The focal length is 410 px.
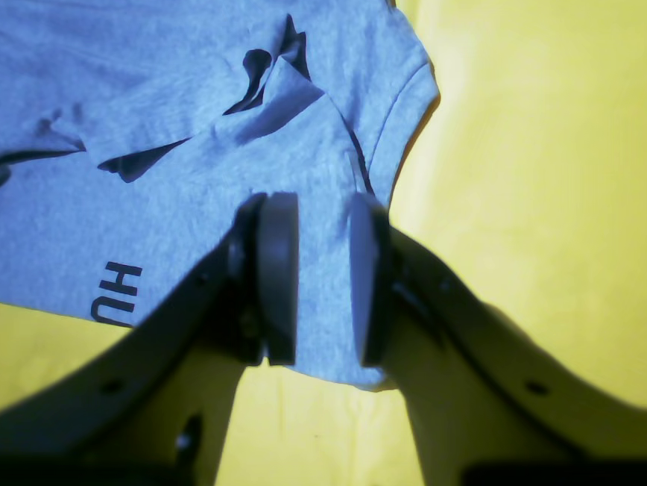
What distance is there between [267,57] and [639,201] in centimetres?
24.1

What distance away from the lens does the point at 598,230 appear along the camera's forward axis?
21.5 centimetres

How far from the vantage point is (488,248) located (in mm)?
228

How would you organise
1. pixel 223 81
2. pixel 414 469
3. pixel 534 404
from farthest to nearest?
pixel 223 81 → pixel 414 469 → pixel 534 404

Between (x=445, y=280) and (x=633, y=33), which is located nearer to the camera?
(x=445, y=280)

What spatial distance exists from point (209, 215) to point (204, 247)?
23mm

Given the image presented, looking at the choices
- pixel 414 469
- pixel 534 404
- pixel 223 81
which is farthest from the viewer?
pixel 223 81

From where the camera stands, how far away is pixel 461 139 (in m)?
0.246

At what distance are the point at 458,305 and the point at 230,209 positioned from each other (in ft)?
0.708

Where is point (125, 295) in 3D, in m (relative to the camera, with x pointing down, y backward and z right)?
(0.035, -0.276, -0.135)

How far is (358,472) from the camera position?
218 mm

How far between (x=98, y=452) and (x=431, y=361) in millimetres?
55

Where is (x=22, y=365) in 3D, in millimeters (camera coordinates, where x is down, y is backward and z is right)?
(88, -290, -217)

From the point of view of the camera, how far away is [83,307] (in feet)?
0.929

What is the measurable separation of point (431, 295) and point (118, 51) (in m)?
0.361

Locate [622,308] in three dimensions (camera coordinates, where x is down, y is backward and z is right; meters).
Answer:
(0.033, -0.204, 0.149)

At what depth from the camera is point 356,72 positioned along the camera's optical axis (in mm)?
271

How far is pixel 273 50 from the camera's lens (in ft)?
0.923

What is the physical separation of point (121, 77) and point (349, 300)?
26.2 centimetres

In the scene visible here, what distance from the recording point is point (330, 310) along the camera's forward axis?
0.783ft

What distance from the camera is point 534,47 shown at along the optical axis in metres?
0.248

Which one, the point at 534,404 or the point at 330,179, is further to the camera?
the point at 330,179
